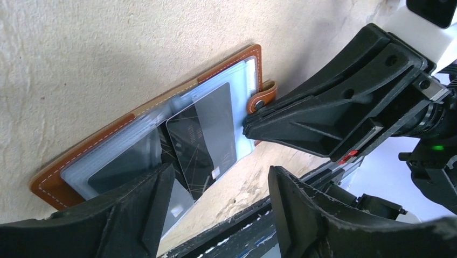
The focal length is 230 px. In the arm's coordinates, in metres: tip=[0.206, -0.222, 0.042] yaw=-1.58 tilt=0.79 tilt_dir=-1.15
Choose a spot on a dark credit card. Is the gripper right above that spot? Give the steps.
Dark credit card: at (207, 137)
Going straight down, the gripper lands at: (194, 150)
Error right in the image ~ 0.012 m
Error up in the image ~ 0.006 m
Image right, in the arm's axes = (cos(yaw), sin(yaw)) = (cos(-1.58), sin(-1.58)) = (-0.009, -1.000)
Image up, in the arm's axes = (-sin(yaw), cos(yaw)) = (1.000, -0.009)
Move = error right * image right + error up * image up = 0.012 * (-0.009, -1.000) + 0.006 * (1.000, -0.009) = (0.006, -0.012) m
Goal = tip + move = (0.206, -0.222) + (0.006, -0.012) = (0.212, -0.234) m
Distance to move = sqrt(0.006**2 + (-0.012)**2) = 0.013 m
Lined up (within 0.02 m)? 0.013 < 0.02, so yes
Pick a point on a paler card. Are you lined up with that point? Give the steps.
Paler card: at (180, 201)
Going straight down, the gripper lands at: (194, 150)
Error right in the image ~ -0.017 m
Error up in the image ~ -0.040 m
Image right, in the arm's axes = (cos(yaw), sin(yaw)) = (cos(-1.58), sin(-1.58)) = (-0.009, -1.000)
Image up, in the arm's axes = (-sin(yaw), cos(yaw)) = (1.000, -0.009)
Move = error right * image right + error up * image up = -0.017 * (-0.009, -1.000) + (-0.040) * (1.000, -0.009) = (-0.040, 0.017) m
Goal = tip + move = (0.206, -0.222) + (-0.040, 0.017) = (0.166, -0.205) m
Distance to move = sqrt((-0.040)**2 + 0.017**2) = 0.043 m
Lined up (within 0.02 m)? 0.043 >= 0.02, so no
